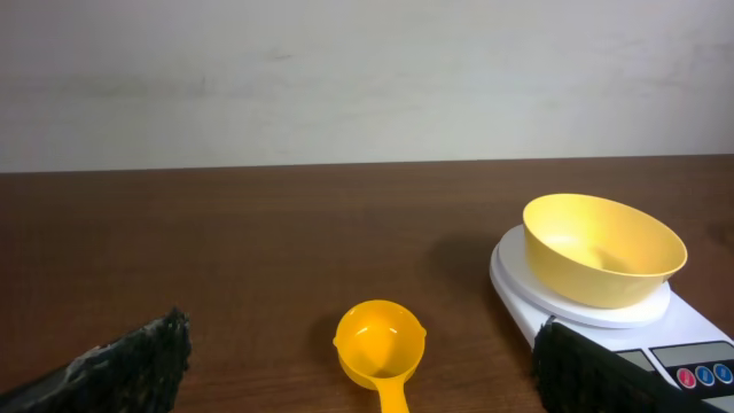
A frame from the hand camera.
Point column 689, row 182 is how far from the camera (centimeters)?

Maybe 60 cm.

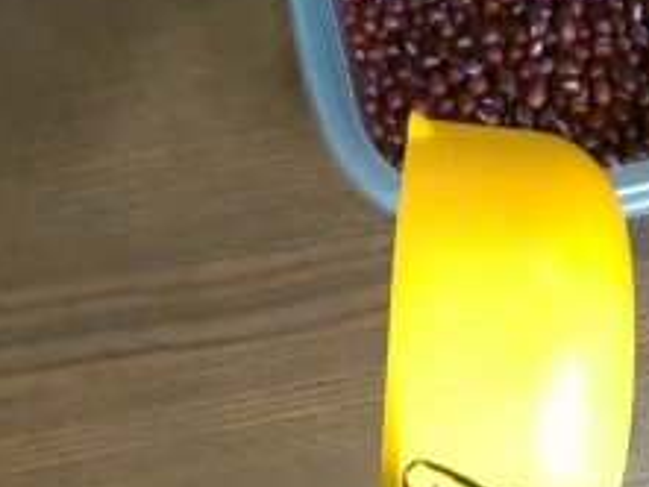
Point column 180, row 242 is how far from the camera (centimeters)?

Maybe 33 cm.

